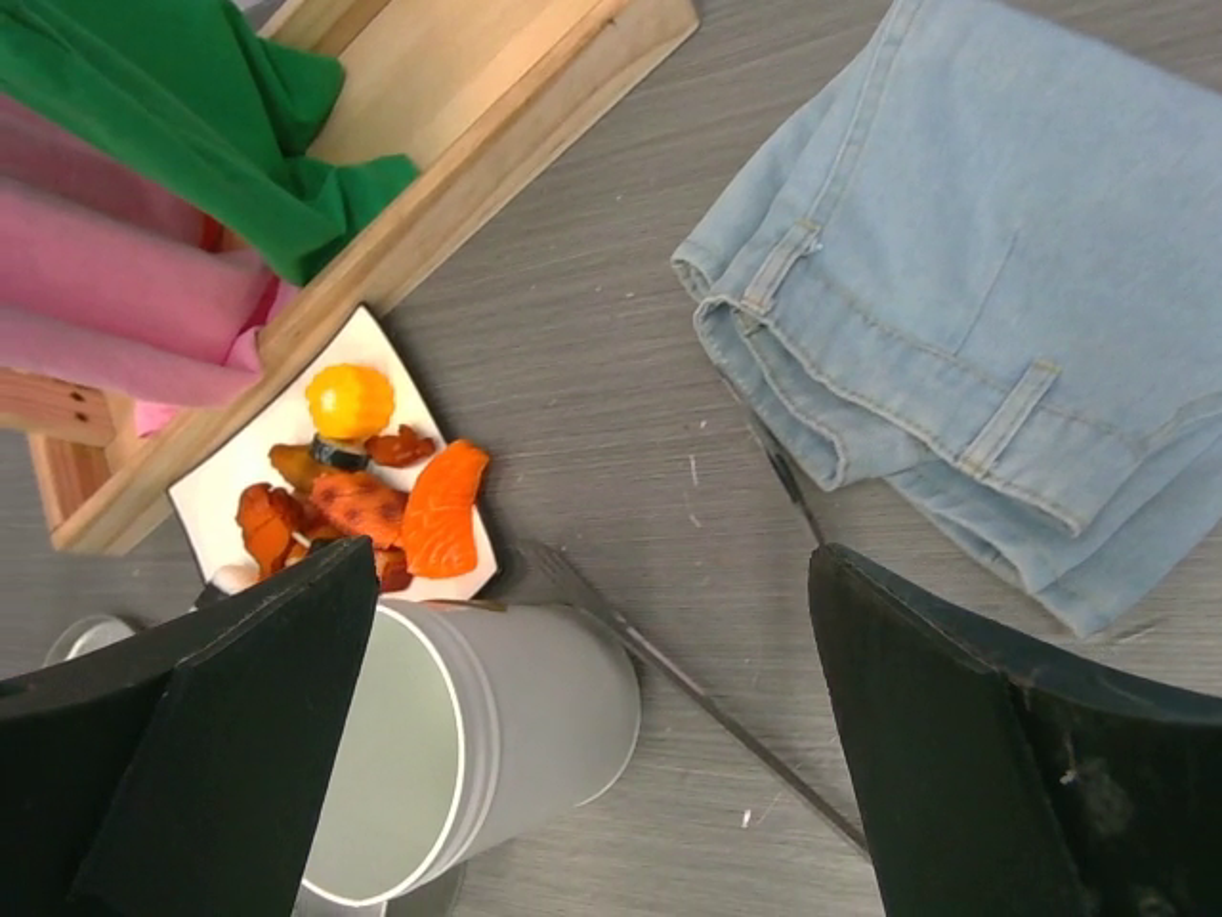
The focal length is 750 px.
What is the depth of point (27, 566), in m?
0.636
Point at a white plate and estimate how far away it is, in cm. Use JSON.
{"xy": [205, 495], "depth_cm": 52.8}
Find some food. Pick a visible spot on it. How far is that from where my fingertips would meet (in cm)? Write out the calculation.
Where the fingertips would meet: pixel (589, 557), depth ~ 14.9 cm
Food: pixel (440, 530), depth ~ 41.9 cm
Forward = object depth - fingertip depth = 41.9 - 14.9 = 27.0 cm
Right of the fingertips ~ -8.7 cm
Down from the fingertips ~ 1.7 cm
Total distance = sqrt(forward**2 + right**2 + down**2) = sqrt(27.0**2 + (-8.7)**2 + 1.7**2) = 28.4 cm
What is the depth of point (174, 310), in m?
0.447
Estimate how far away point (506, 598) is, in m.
0.428
